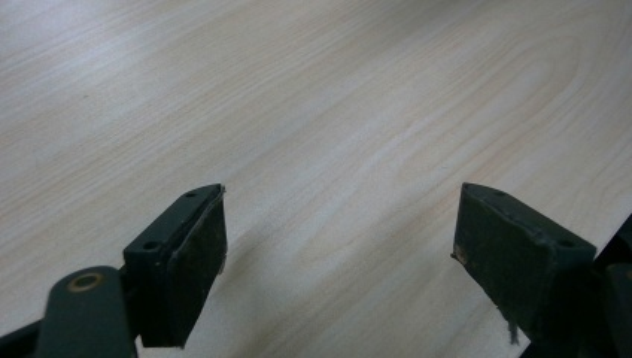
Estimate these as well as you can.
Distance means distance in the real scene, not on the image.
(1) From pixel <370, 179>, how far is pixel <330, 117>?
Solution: About 0.034 m.
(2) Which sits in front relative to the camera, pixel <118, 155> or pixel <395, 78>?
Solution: Pixel <118, 155> is the nearer one.
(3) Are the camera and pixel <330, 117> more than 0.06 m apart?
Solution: yes
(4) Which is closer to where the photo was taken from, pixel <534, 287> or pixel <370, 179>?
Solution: Closer: pixel <534, 287>
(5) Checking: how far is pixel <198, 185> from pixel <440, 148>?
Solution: Just about 0.100 m.
